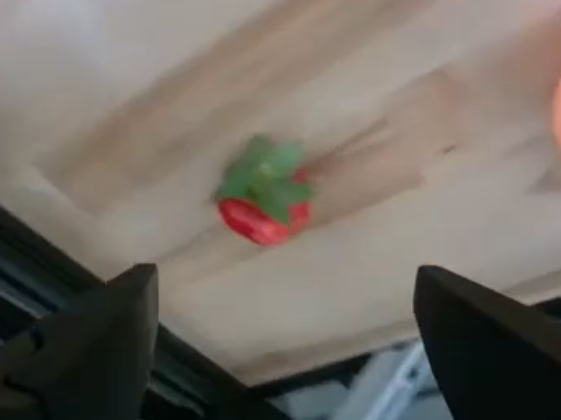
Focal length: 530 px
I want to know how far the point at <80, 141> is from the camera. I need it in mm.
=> ~191 mm
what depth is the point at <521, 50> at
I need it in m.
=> ~0.172 m
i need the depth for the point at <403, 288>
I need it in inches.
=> ~10.4 in
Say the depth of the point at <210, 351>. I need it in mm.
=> ~303 mm
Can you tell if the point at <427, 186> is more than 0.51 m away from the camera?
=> no
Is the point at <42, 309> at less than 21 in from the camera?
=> yes
